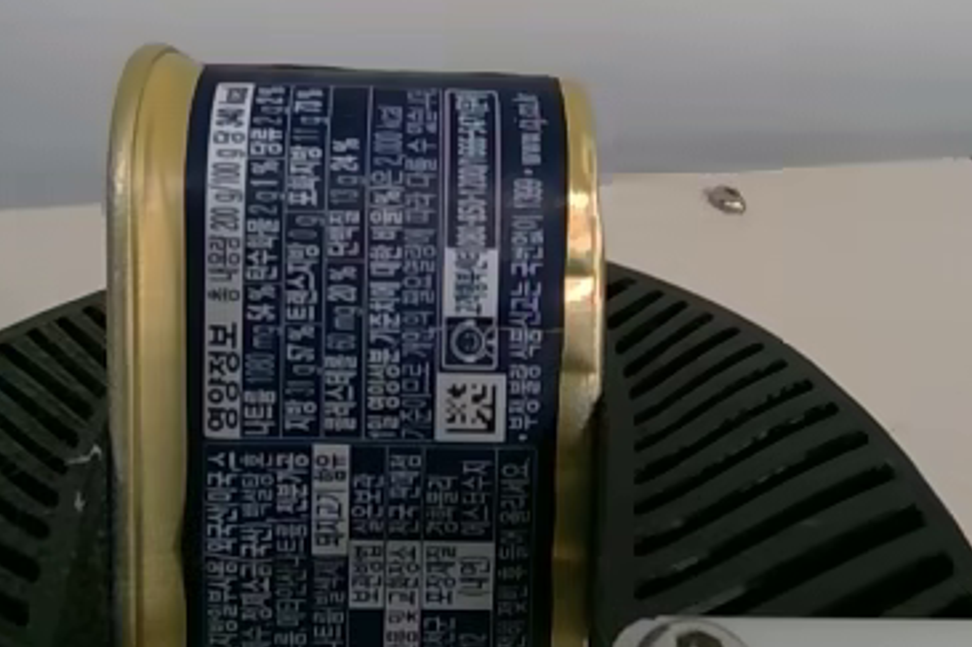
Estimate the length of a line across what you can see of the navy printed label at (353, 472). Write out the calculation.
True size ≈ 3.5 cm
Opposite edges: (190, 472), (552, 472)
Apparent size = 552 - 190 = 362 px
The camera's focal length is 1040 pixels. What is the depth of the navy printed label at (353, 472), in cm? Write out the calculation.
Depth = focal length · true size / apparent size = 1040 · 3.5 / 362 = 10.1 cm
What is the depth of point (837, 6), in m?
0.425
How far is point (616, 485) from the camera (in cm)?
9.3
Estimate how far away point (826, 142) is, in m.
0.477
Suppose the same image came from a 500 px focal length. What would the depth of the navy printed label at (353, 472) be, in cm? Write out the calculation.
Depth = focal length · true size / apparent size = 500 · 3.5 / 362 = 4.8 cm
